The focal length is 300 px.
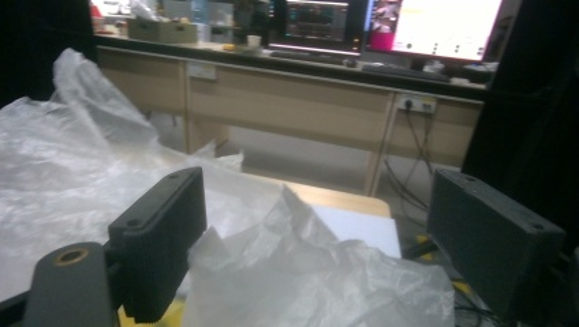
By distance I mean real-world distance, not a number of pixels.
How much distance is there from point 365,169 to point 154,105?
5.118 ft

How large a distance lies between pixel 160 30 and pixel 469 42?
1669mm

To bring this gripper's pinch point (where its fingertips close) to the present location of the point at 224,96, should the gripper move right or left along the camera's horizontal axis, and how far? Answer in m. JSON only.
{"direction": "left", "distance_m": 0.393}

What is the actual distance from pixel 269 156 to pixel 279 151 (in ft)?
0.388

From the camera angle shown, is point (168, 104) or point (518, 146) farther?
point (168, 104)

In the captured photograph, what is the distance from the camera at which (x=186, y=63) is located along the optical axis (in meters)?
1.718

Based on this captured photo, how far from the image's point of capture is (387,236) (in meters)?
0.441

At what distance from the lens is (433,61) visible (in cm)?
173.9

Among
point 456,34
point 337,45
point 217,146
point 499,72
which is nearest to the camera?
point 499,72

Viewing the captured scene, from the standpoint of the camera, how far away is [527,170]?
1.037 m

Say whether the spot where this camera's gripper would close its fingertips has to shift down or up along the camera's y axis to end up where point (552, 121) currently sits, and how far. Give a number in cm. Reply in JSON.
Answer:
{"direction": "up", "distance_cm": 14.2}

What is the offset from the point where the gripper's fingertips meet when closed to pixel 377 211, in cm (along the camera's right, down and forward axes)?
(15.2, 8.2, 42.7)

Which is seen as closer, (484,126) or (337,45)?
(484,126)

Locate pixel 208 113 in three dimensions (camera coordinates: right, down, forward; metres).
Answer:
(-0.504, -0.310, 1.849)

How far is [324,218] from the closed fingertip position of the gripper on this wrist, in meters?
0.370

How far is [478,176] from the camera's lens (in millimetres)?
1215

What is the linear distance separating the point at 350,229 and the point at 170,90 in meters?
1.688

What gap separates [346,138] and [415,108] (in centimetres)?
40.0

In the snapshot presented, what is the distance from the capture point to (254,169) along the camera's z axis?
210.9 centimetres

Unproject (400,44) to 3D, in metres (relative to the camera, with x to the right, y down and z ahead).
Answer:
(0.627, -0.672, 1.661)

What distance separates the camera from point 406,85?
1119mm

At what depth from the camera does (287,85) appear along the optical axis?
5.426ft

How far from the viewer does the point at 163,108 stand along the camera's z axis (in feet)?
6.189

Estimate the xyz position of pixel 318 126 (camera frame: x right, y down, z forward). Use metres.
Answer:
(0.172, -0.217, 1.720)

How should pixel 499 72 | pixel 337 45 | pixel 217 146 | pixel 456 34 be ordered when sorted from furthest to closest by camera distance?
pixel 217 146 > pixel 337 45 > pixel 456 34 > pixel 499 72

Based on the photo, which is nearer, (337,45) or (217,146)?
(337,45)

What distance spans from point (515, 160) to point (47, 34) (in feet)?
6.580
